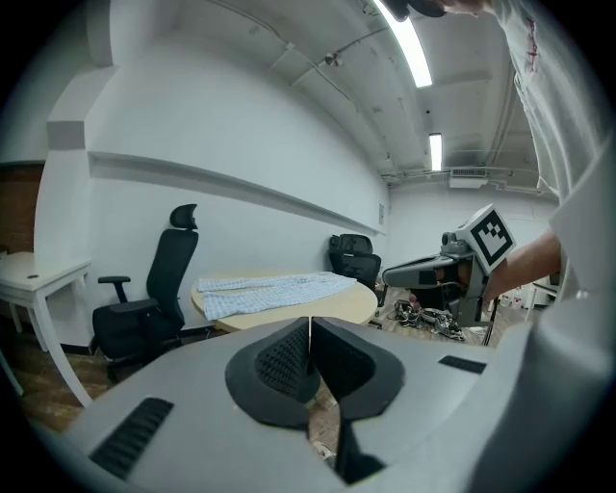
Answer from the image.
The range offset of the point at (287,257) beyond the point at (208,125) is 0.92 m.
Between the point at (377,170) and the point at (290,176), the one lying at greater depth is the point at (377,170).
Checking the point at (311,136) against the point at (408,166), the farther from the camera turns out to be the point at (408,166).
